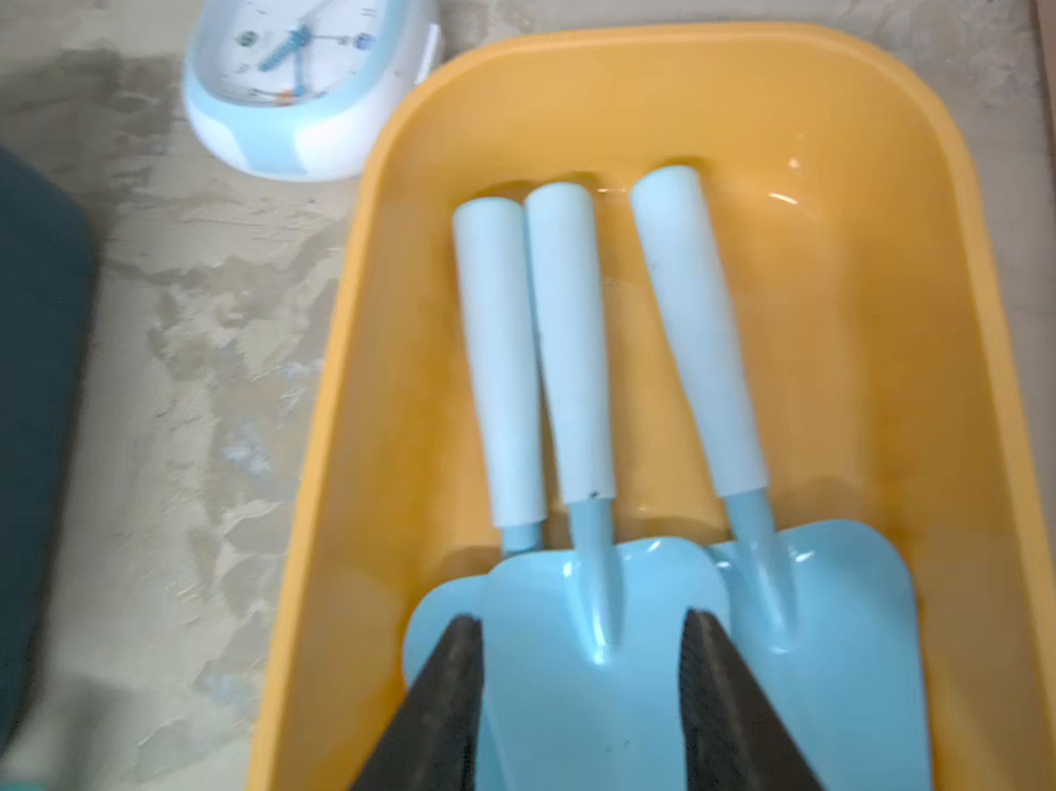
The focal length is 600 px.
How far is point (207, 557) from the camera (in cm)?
21.1
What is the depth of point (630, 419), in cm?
20.7
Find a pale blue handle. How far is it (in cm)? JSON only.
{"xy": [490, 220], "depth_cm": 20.6}
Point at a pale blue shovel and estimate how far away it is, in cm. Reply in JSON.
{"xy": [821, 586], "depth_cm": 16.8}
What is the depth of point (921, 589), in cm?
16.3
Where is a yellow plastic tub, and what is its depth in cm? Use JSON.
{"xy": [821, 138], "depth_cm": 19.8}
